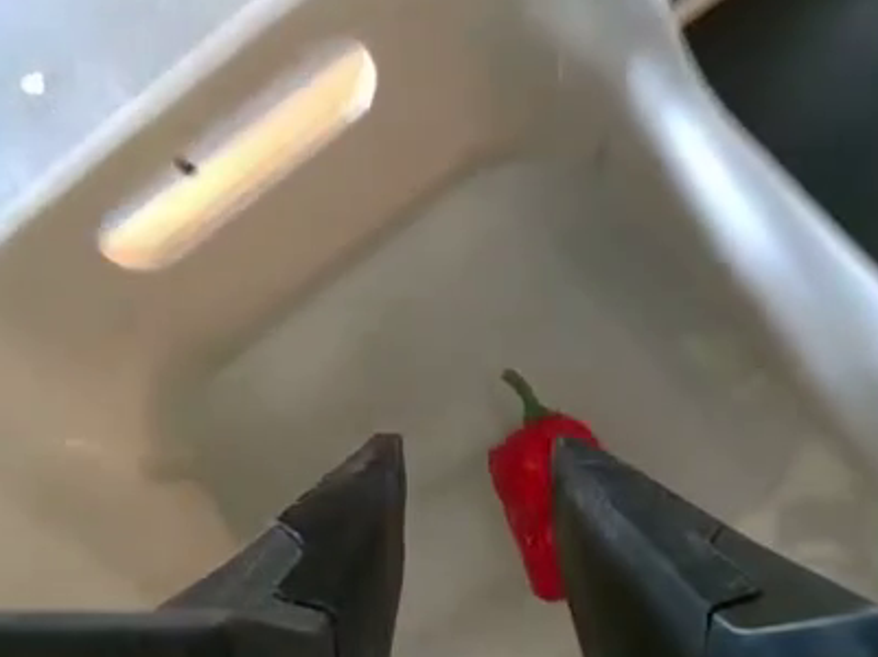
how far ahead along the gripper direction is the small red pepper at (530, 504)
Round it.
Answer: Around 3 cm forward.
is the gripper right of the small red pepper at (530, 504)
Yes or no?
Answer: no
